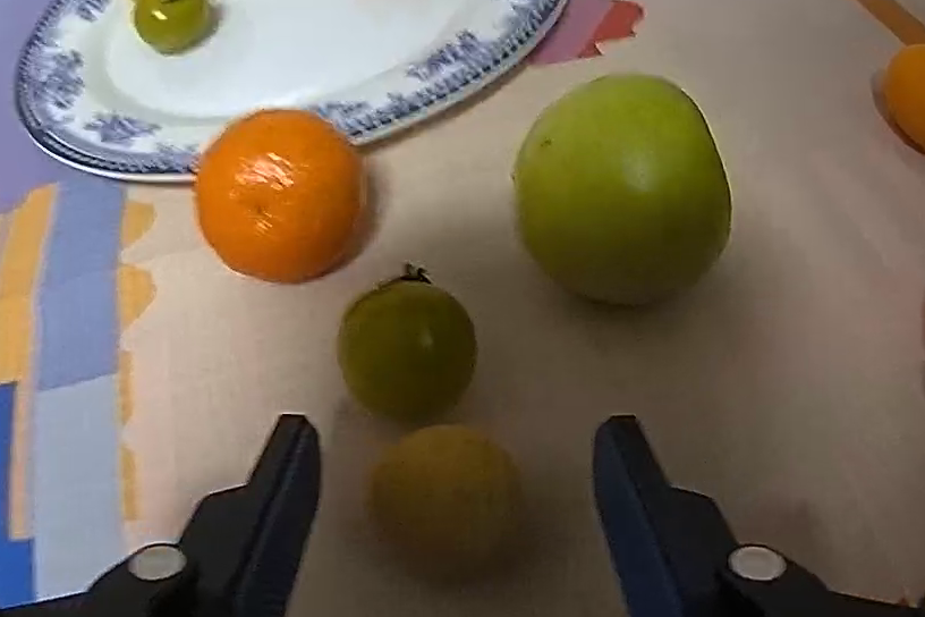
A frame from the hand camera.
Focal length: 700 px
Considering the gripper fingers open to 50 millimeters, is the yellow-green fruit at <441, 489> too wide to fit between them? (Y/N)
Answer: N
Answer farther or closer: relative to the camera, which way must the yellow-green fruit at <441, 489> move to reach the plate at <340, 44>?
Answer: farther
To get to the yellow-green fruit at <441, 489>, does the plate at <340, 44> need to travel up or down in the frame?
Answer: down
